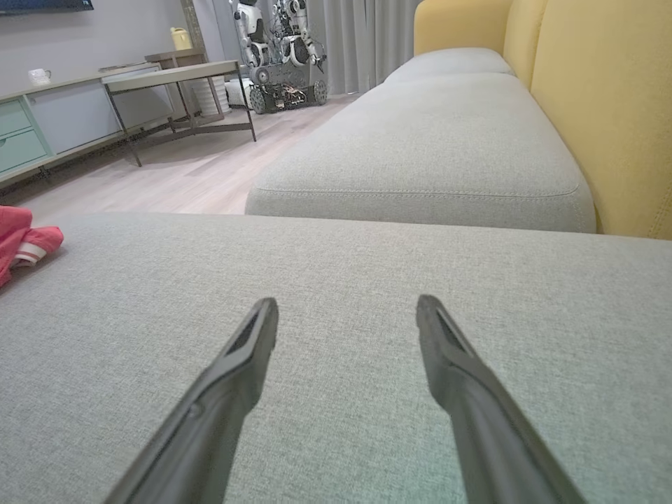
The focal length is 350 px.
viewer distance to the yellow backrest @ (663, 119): 0.374 m.
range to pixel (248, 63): 3.323 m.
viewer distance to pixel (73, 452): 0.166 m.
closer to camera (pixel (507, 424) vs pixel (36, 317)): Pixel (507, 424).
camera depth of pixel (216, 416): 0.069 m.
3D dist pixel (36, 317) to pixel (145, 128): 2.670 m.
